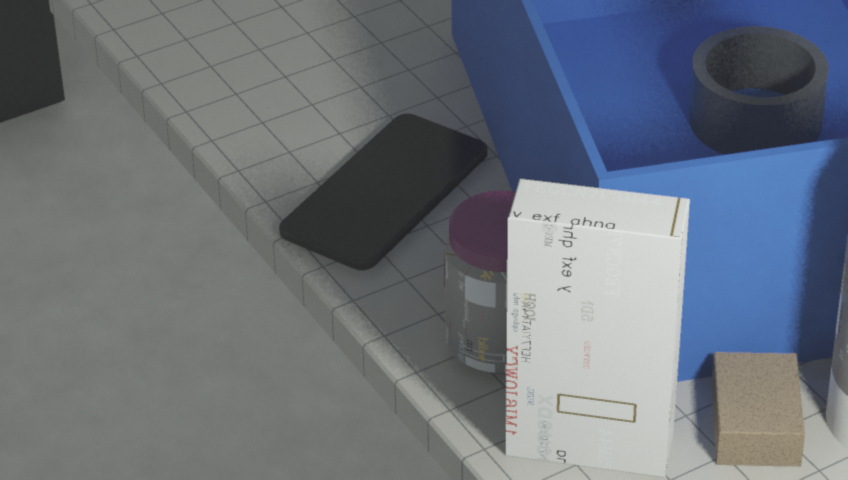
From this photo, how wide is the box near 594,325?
0.10 metres.

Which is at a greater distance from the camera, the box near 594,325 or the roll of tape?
The roll of tape.

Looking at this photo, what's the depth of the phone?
1.68 metres.

